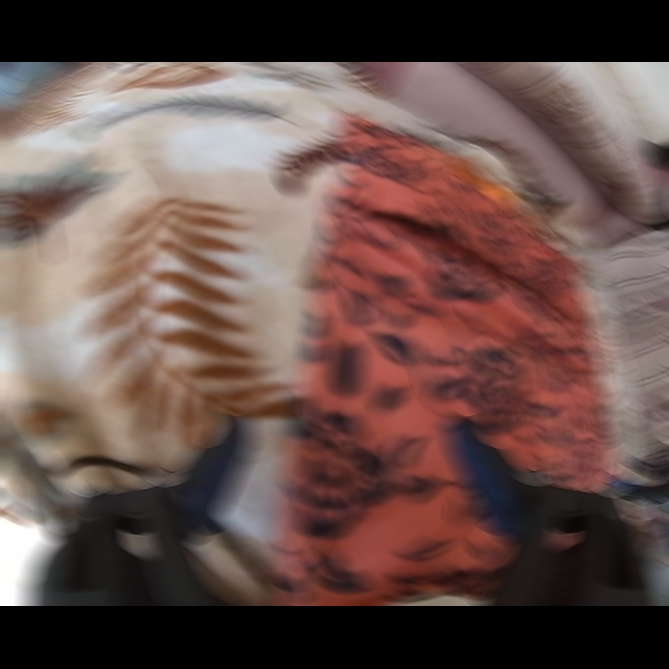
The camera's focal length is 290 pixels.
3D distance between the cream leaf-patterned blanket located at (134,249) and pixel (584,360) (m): 0.47
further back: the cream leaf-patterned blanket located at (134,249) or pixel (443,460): pixel (443,460)
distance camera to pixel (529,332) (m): 0.25
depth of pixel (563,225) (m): 0.52
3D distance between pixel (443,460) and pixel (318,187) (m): 0.23
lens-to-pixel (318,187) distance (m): 0.23
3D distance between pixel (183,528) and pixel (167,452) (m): 0.07
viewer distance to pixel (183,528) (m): 0.05
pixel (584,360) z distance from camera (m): 0.28
